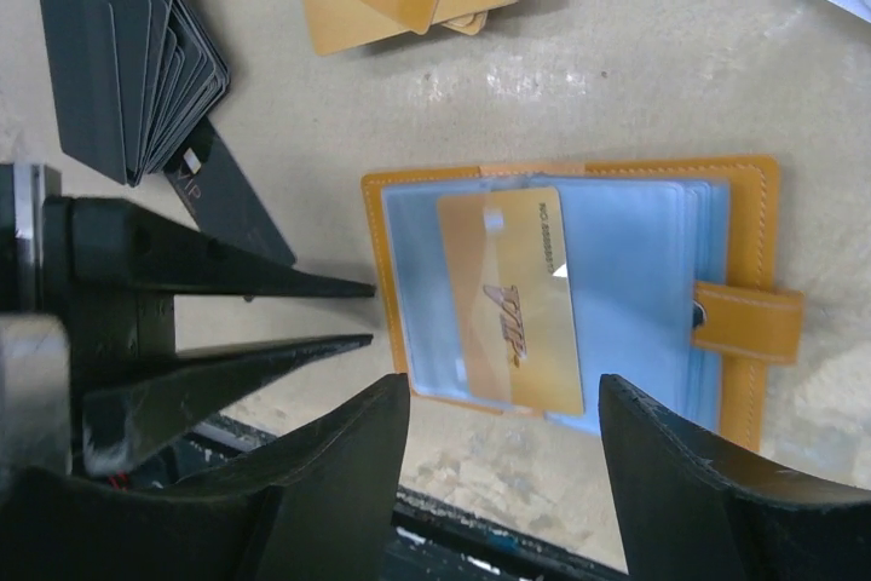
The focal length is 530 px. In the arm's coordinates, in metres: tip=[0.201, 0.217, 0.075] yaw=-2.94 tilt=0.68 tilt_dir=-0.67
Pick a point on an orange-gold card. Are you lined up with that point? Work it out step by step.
Orange-gold card: at (503, 241)
Going straight down, the gripper lands at: (564, 334)
Gap right in the image ≈ -0.024 m
Gap up in the image ≈ 0.031 m
Image right, in the arm's axes = (cos(yaw), sin(yaw)) = (cos(-2.94), sin(-2.94)) = (-0.980, -0.200)
Image up, in the arm's axes = (-sin(yaw), cos(yaw)) = (0.200, -0.980)
Move = gap right · image right + gap up · image up = -0.024 · (-0.980, -0.200) + 0.031 · (0.200, -0.980) = (0.030, -0.026) m
New position = tip + move = (0.201, 0.217) + (0.030, -0.026) = (0.231, 0.191) m
Length of the move = √(0.030² + (-0.026)²) = 0.040 m
Lined up (within 0.02 m)? 0.040 ≥ 0.02, so no
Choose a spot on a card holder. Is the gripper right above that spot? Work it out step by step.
Card holder: at (749, 172)
Going straight down, the gripper lands at: (564, 334)
Gap right in the image ≈ 0.054 m
Gap up in the image ≈ 0.057 m
Image right, in the arm's axes = (cos(yaw), sin(yaw)) = (cos(-2.94), sin(-2.94)) = (-0.980, -0.200)
Image up, in the arm's axes = (-sin(yaw), cos(yaw)) = (0.200, -0.980)
Move = gap right · image right + gap up · image up = 0.054 · (-0.980, -0.200) + 0.057 · (0.200, -0.980) = (-0.042, -0.067) m
New position = tip + move = (0.201, 0.217) + (-0.042, -0.067) = (0.159, 0.150) m
Length of the move = √((-0.042)² + (-0.067)²) = 0.079 m
Lined up (within 0.02 m)? 0.079 ≥ 0.02, so no
